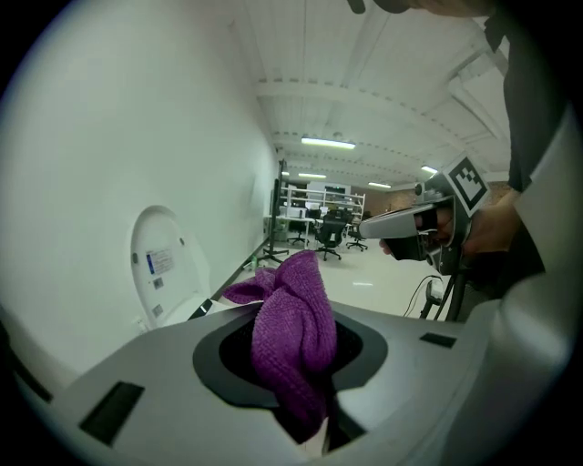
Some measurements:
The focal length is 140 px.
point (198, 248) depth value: 668 mm
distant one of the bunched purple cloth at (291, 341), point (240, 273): point (240, 273)
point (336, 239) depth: 2633 mm
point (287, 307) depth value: 71 mm
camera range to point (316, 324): 66 mm
